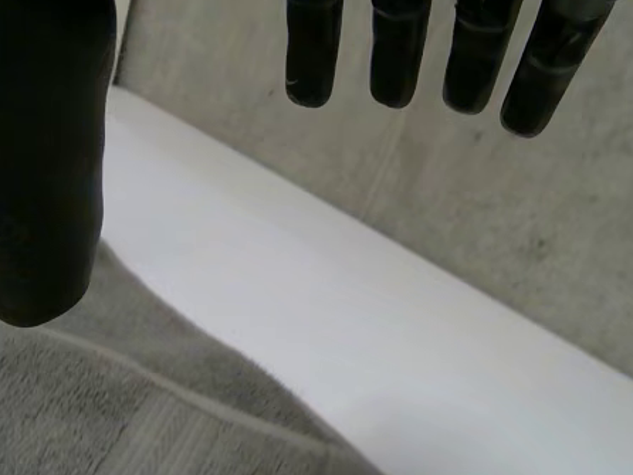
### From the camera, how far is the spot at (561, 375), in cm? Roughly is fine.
About 49 centimeters

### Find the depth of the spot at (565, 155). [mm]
About 567 millimeters

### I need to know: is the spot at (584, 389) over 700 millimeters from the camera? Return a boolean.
False

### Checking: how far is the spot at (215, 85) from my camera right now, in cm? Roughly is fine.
About 86 centimeters

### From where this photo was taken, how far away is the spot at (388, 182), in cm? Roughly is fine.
About 69 centimeters

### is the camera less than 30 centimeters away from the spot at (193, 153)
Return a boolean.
False

